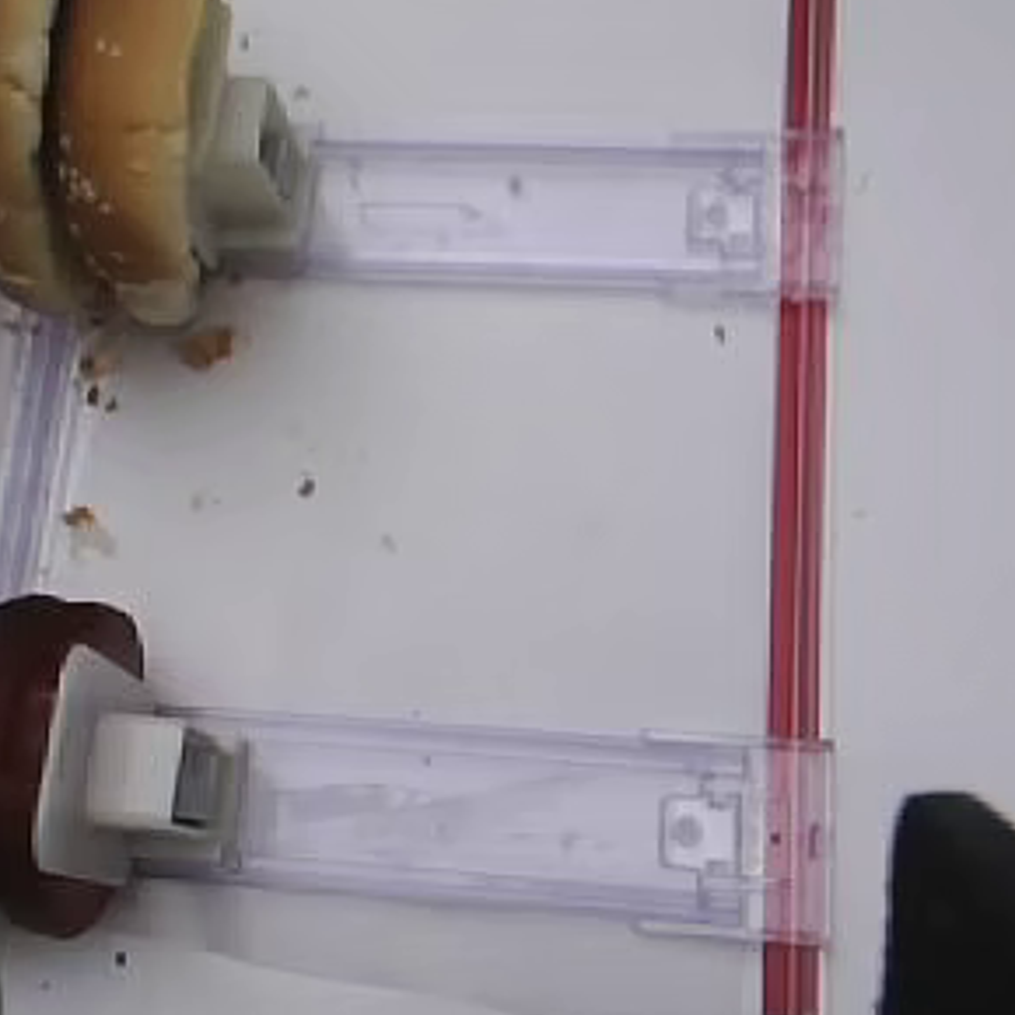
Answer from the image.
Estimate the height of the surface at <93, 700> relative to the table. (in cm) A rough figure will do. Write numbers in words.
five centimetres
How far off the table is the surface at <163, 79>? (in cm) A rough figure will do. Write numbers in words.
nine centimetres
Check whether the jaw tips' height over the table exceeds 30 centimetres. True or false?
false
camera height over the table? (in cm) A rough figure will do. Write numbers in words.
thirty-four centimetres
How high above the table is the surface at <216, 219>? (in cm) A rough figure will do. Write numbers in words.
two centimetres
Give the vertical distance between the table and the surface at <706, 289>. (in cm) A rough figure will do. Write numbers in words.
zero centimetres
